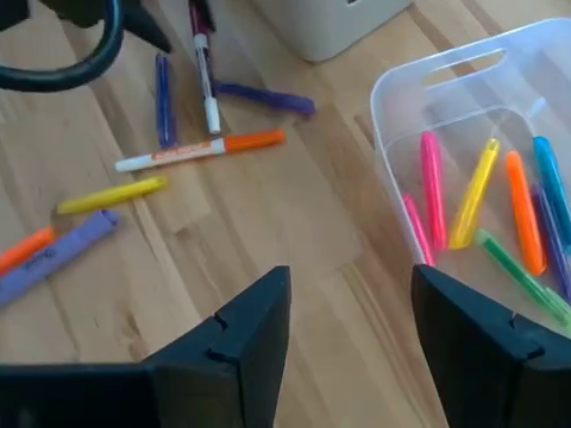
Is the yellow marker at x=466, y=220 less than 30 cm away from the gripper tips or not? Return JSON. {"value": true}
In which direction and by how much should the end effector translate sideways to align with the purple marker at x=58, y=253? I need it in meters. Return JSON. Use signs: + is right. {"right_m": -0.205}
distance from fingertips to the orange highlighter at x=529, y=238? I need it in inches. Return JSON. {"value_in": 8.1}
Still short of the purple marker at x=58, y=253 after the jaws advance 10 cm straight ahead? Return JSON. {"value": true}
